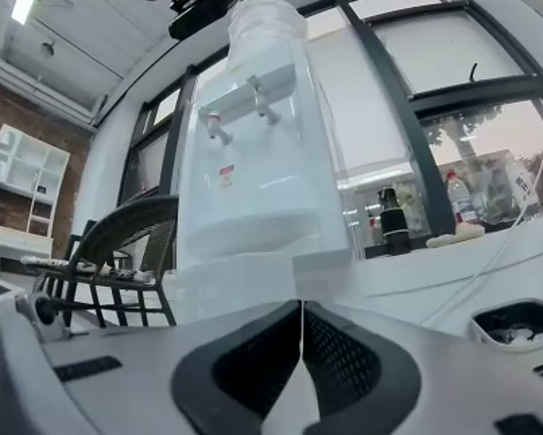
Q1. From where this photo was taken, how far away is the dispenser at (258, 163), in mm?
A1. 343 mm

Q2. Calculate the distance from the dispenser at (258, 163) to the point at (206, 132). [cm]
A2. 17.6 cm

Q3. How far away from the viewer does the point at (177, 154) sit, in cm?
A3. 162.7 cm

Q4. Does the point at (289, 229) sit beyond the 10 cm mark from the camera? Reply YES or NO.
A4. YES

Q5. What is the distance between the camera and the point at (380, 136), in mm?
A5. 833 mm

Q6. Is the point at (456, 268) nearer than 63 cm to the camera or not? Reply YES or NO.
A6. YES

